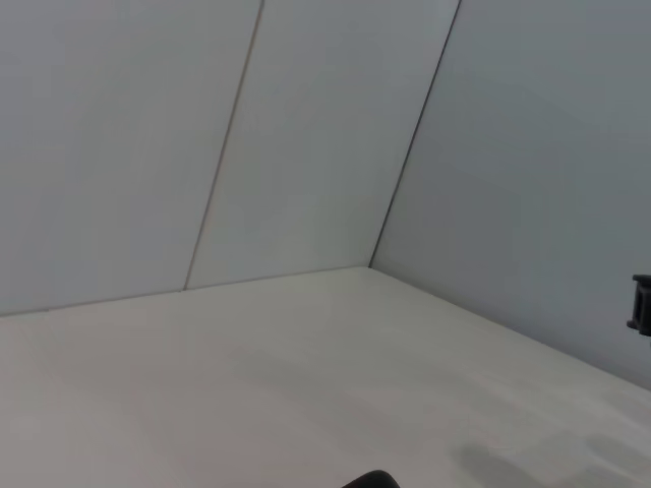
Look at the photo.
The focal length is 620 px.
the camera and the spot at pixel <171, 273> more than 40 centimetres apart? Yes.
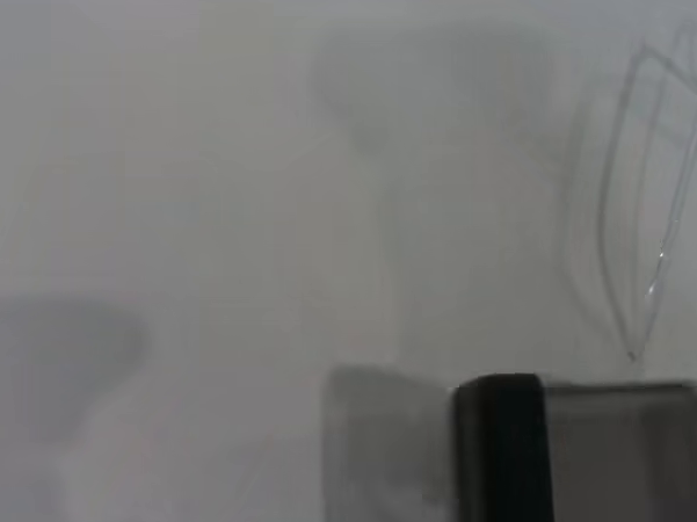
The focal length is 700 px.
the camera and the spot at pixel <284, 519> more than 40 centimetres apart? No.
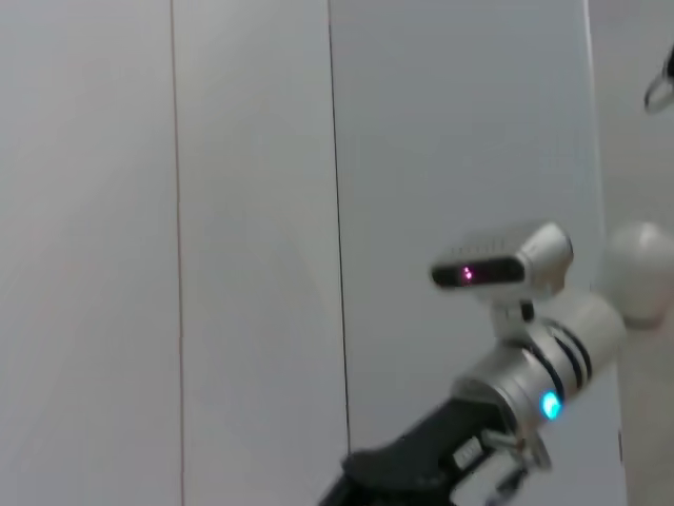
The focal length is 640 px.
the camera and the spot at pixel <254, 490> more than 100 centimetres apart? No.
